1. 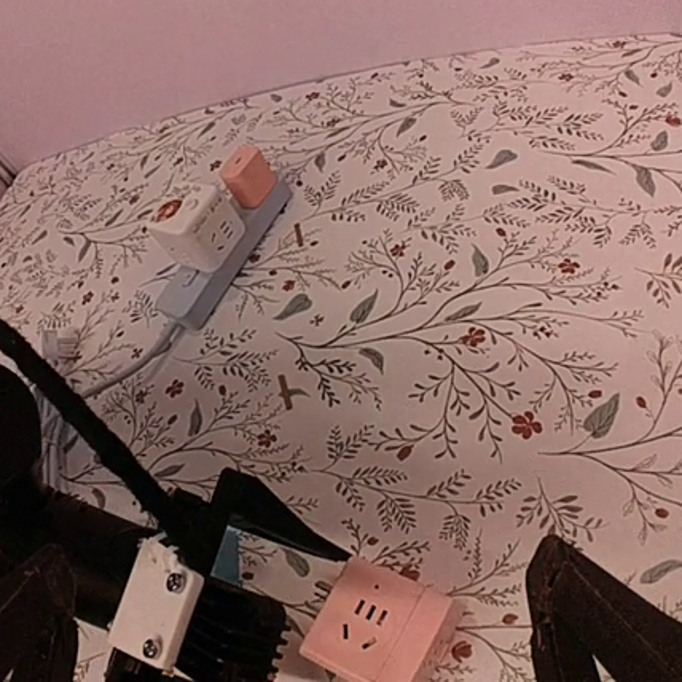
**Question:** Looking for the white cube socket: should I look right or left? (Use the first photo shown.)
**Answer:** Left

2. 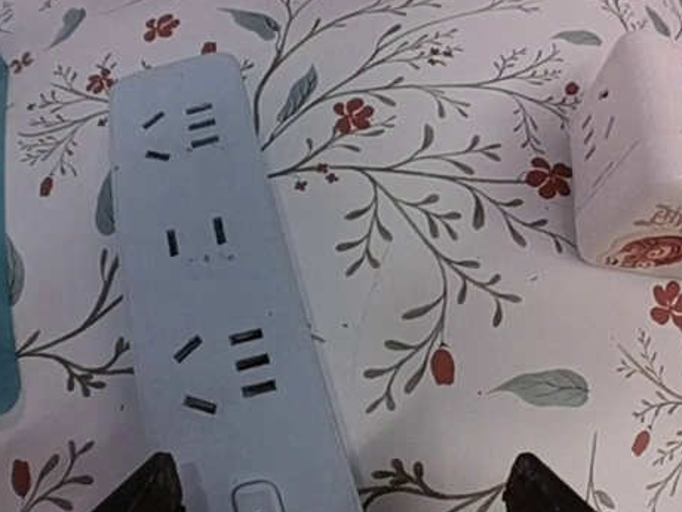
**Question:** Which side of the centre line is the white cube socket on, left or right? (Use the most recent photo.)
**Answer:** Right

